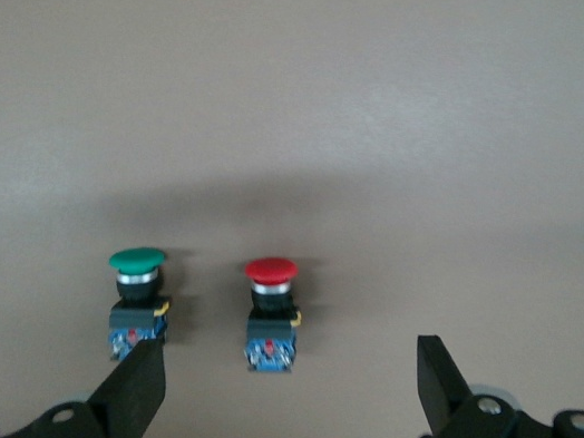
fingers to the red button at (271, 314) forward along the tool axis - 148 mm
fingertip-to-red button at (271, 314) lateral offset - Left 23 mm
